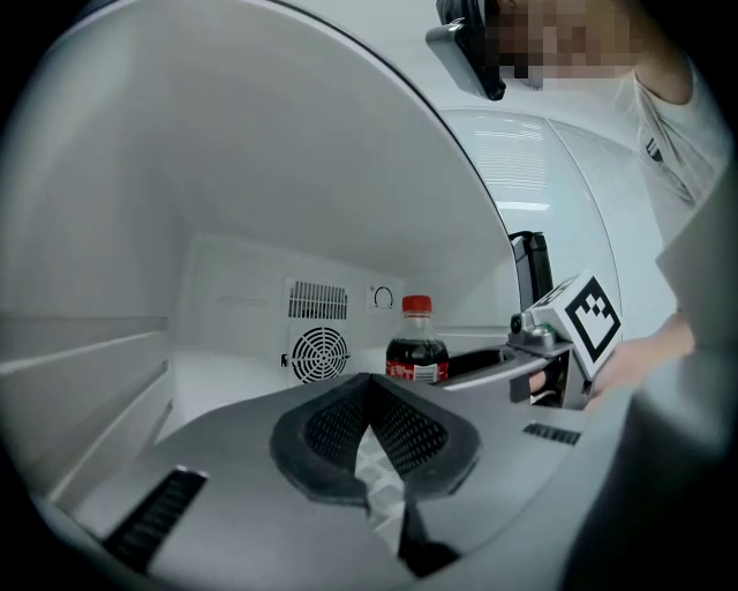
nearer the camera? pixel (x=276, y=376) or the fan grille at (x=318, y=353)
pixel (x=276, y=376)
